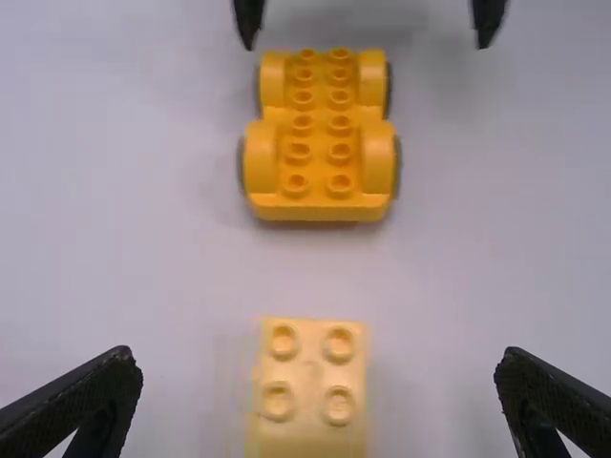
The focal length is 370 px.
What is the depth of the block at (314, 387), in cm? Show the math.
True size ≈ 3.0 cm
Edges: (253, 387), (364, 388)
Size in pixels = √((364 - 253)² + (388 - 387)²) = 111 px
Distance = focal length · true size / size in pixels = 370 · 3.0 / 111 = 10.0 cm
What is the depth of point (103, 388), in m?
0.079
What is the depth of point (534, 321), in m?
0.129
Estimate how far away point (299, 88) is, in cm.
16.8
